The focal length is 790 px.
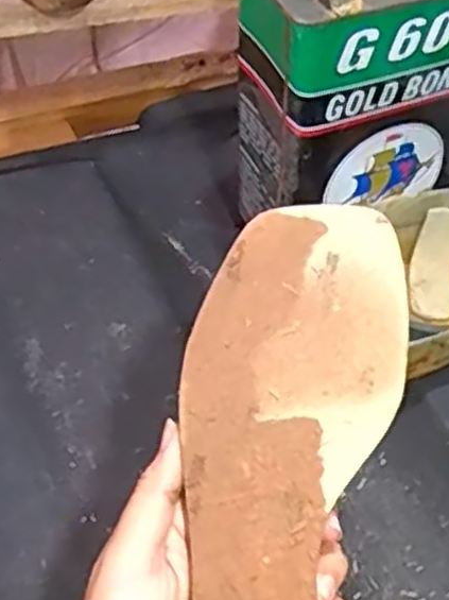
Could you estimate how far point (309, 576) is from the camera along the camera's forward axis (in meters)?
0.29

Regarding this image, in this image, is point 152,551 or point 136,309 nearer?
point 152,551

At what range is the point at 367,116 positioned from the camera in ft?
1.73

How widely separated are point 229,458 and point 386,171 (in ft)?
1.12

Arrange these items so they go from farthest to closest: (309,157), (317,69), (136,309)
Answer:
1. (136,309)
2. (309,157)
3. (317,69)

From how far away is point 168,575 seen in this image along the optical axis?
299mm

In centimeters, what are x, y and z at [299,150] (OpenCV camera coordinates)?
(5.2, -10.2, 53.4)

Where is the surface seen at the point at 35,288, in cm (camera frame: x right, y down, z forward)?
(-14.8, -0.9, 62.2)

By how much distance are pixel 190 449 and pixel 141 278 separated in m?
0.34

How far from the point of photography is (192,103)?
2.573 ft

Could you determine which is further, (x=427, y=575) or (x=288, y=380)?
(x=427, y=575)

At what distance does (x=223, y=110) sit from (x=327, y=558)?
1.773 ft

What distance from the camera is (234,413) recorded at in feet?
1.00

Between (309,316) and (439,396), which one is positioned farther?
(439,396)

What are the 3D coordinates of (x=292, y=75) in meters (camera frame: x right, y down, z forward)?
(0.043, -0.142, 0.493)

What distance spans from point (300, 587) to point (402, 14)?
0.34 metres

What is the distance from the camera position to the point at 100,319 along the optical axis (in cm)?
60.5

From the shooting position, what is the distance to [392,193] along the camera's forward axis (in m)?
0.60

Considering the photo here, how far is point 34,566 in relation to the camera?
0.48m

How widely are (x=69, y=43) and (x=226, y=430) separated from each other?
0.89 meters

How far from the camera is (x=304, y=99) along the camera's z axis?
1.645 ft

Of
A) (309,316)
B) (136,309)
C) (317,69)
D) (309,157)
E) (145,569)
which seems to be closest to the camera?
(145,569)

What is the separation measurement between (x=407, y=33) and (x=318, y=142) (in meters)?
0.09
